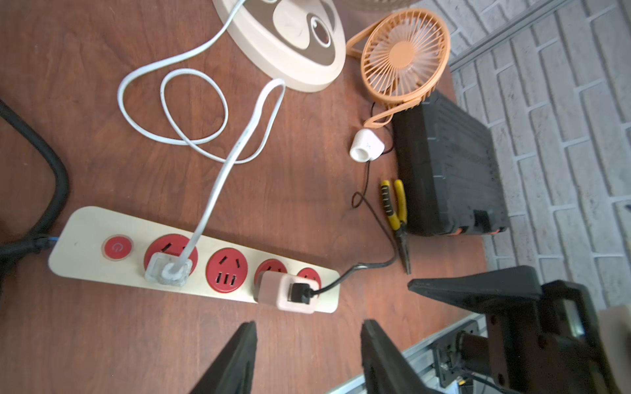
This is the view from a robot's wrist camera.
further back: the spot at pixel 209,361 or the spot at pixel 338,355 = spot at pixel 338,355
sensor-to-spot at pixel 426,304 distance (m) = 0.412
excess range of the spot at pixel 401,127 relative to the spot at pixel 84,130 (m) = 0.244
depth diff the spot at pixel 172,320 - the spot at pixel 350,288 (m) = -0.122
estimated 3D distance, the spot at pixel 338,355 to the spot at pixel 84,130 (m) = 0.336
